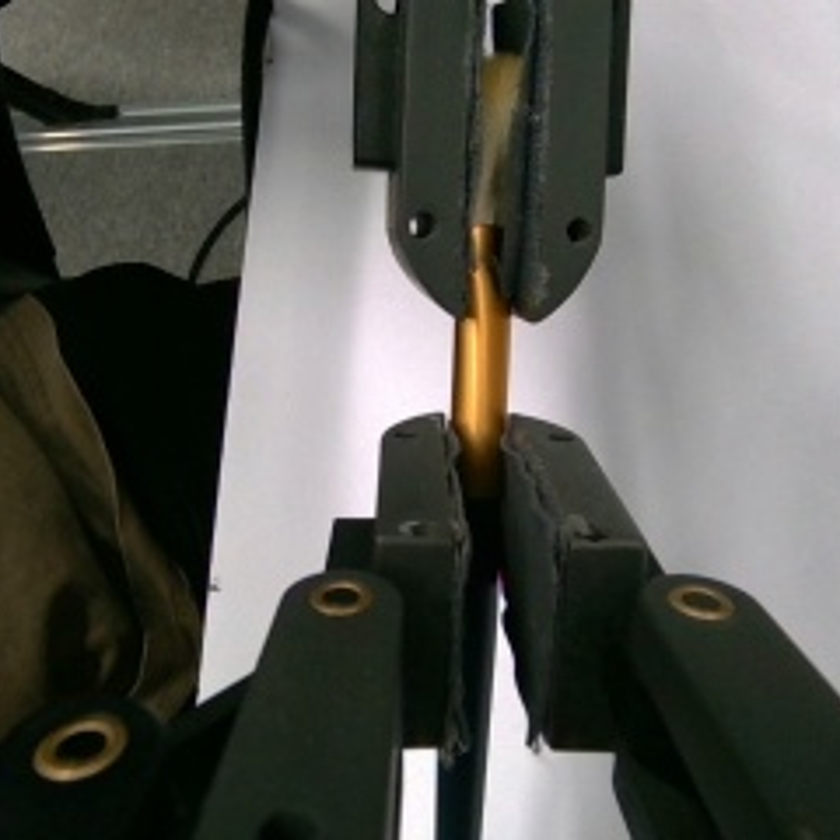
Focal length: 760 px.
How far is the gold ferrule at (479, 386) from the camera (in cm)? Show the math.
True span ≈ 3.2 cm
Opposite edges: (472, 495), (490, 230)
Span in pixels = √((490 - 472)² + (495 - 230)²) = 266 px
Depth = focal length × true span / span in pixels = 760 × 3.2 / 266 = 9.1 cm
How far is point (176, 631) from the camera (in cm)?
30.2
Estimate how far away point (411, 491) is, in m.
0.08
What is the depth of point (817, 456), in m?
0.20
